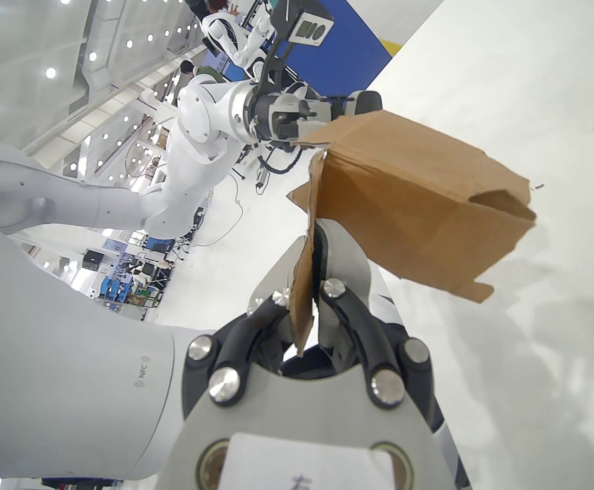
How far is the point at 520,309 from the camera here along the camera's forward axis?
20.7 cm

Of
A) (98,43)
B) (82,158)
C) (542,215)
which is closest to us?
(542,215)

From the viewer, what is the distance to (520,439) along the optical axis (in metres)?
0.170

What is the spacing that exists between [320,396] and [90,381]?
0.342 metres

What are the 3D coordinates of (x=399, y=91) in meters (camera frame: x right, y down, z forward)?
(0.205, -0.305, 0.465)

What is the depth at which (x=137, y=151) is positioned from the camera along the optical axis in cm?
505.4

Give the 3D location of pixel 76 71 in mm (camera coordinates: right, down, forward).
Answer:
(-4280, -3093, 3740)

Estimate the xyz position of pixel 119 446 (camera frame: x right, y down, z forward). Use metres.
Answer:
(-0.221, 0.255, 0.239)

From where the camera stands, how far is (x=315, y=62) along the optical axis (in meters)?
1.163

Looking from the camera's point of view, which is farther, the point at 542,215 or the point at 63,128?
the point at 63,128

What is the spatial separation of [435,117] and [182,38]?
7677 millimetres

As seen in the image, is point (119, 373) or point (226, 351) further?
point (119, 373)

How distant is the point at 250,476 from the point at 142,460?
1.215ft

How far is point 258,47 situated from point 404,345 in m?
2.488

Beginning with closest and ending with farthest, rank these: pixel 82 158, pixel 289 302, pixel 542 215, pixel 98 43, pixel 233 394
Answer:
pixel 233 394 → pixel 289 302 → pixel 542 215 → pixel 98 43 → pixel 82 158

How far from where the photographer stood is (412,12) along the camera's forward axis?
5.825ft

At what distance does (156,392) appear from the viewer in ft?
0.909

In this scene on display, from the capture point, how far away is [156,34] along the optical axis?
4762 millimetres

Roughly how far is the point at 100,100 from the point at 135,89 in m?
0.750

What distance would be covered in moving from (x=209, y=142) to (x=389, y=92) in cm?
40.7

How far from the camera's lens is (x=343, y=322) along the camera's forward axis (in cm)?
7.8

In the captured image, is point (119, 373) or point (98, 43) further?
point (98, 43)

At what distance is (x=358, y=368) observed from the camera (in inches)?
2.42
